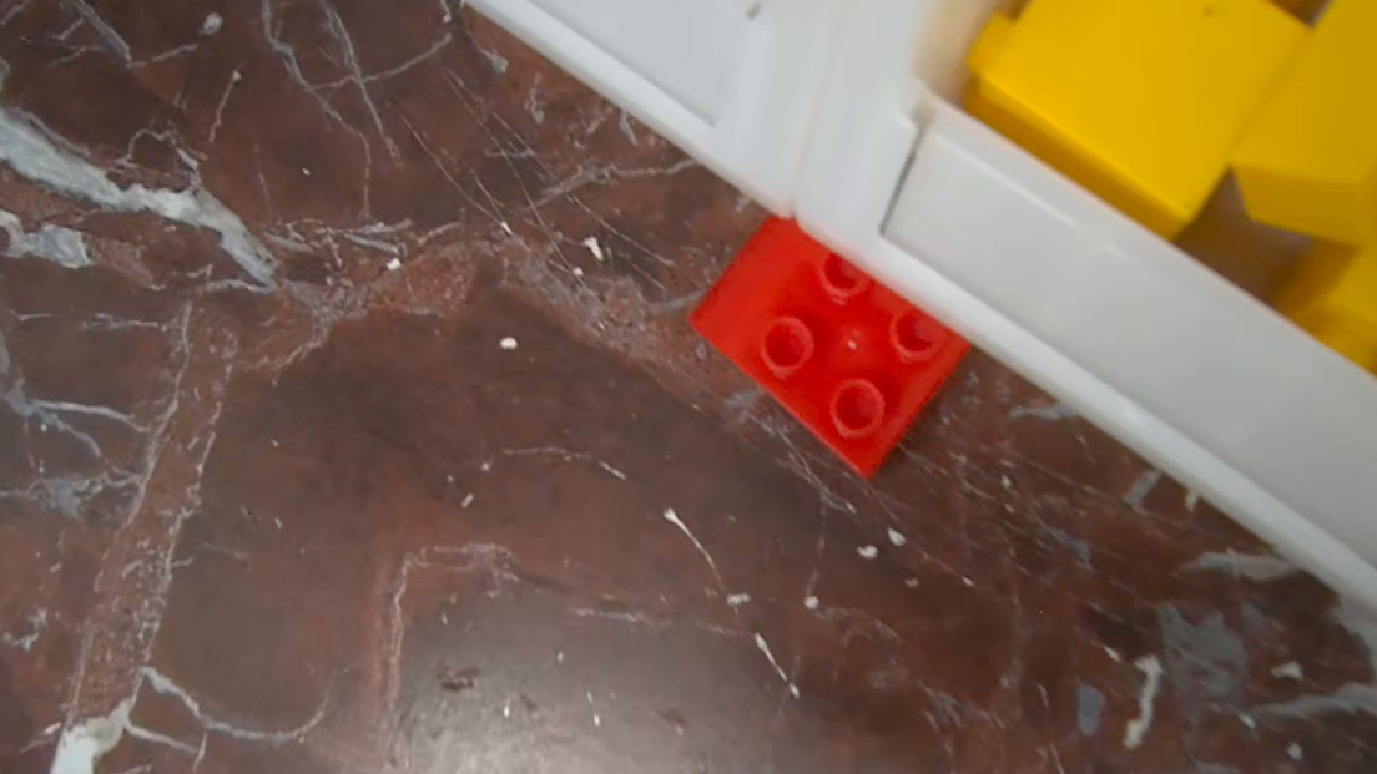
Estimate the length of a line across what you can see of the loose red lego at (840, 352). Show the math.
Actual size ≈ 4.4 cm
Opposite edges: (728, 266), (919, 413)
Size in pixels = √((919 - 728)² + (413 - 266)²) = 241 px
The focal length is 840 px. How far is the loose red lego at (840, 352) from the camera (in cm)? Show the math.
Depth = focal length · actual size / size in pixels = 840 · 4.4 / 241 = 15.3 cm
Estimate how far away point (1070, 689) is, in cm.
16.0
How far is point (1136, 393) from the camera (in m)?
0.13
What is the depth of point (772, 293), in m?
0.15
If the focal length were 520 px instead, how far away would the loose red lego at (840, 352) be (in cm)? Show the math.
Depth = focal length · actual size / size in pixels = 520 · 4.4 / 241 = 9.5 cm
